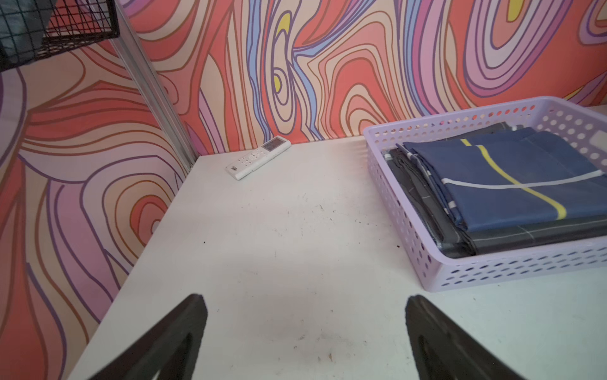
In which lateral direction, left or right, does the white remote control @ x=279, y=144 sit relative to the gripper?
left

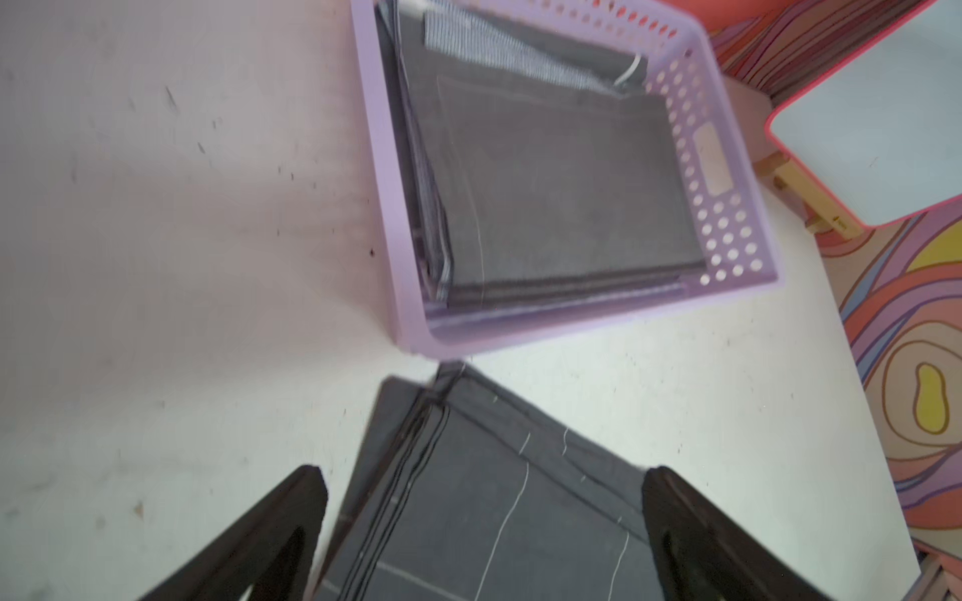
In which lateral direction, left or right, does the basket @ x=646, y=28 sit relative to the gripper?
right

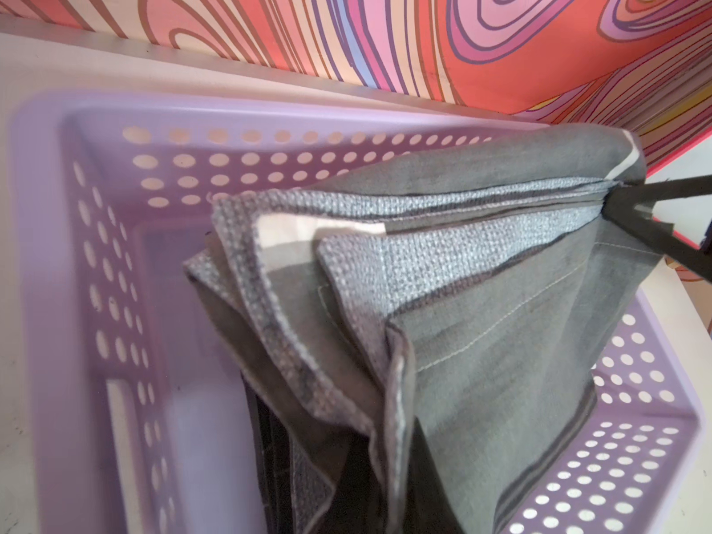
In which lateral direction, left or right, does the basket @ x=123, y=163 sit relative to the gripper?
left

